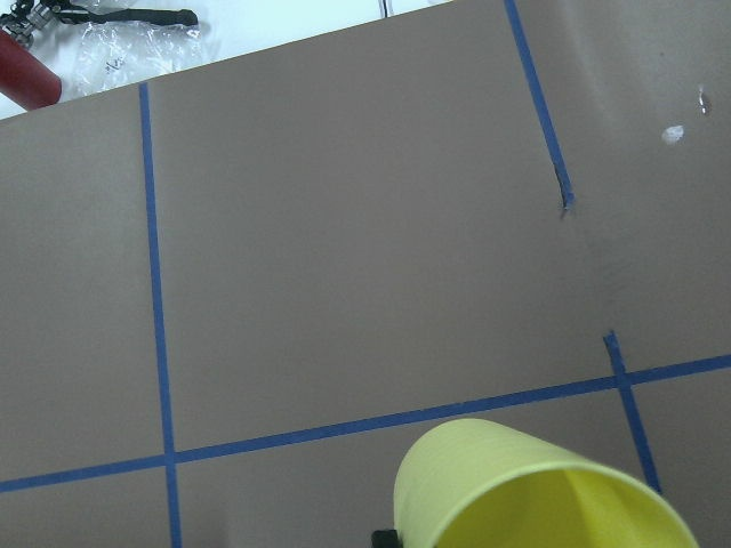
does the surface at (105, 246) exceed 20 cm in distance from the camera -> Yes
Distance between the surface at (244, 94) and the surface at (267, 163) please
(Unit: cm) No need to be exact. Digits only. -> 9
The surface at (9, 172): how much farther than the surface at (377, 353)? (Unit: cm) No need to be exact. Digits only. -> 11
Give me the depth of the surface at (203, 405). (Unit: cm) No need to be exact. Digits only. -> 48
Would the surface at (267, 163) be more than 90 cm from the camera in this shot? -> No
